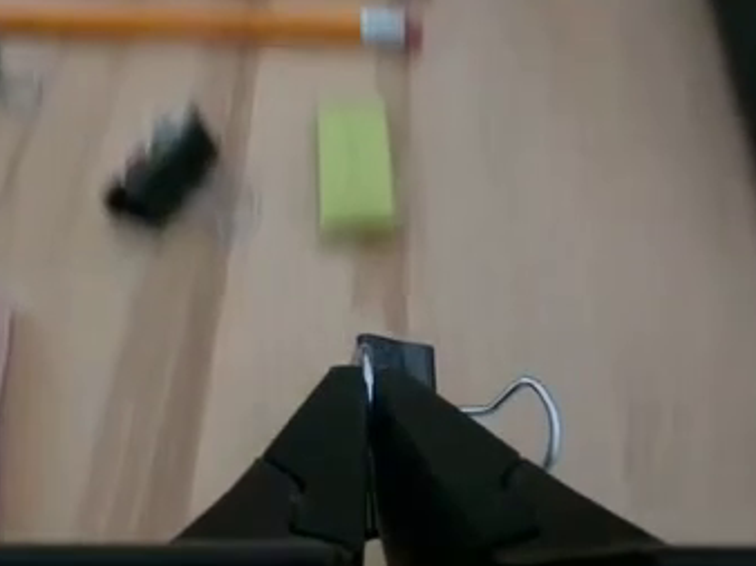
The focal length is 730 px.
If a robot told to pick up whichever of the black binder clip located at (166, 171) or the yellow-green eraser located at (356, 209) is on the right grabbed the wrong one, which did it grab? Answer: The black binder clip
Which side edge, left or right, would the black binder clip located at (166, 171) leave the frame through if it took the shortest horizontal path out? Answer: Left
